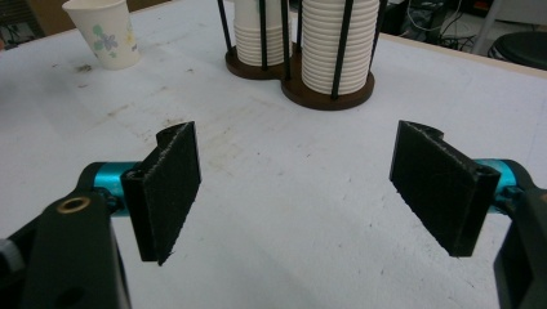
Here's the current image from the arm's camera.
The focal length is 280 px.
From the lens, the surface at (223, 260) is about 7.1 inches away.
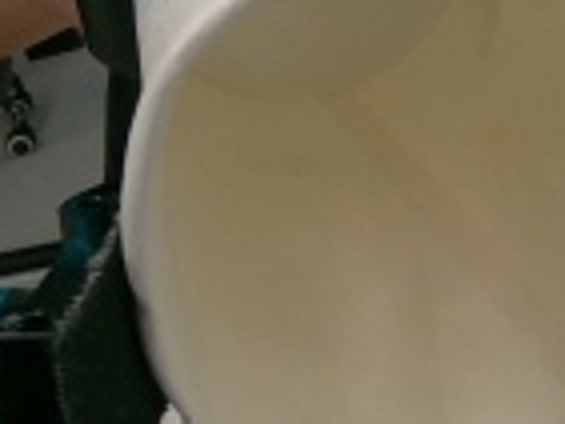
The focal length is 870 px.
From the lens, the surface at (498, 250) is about 4.4 inches away.
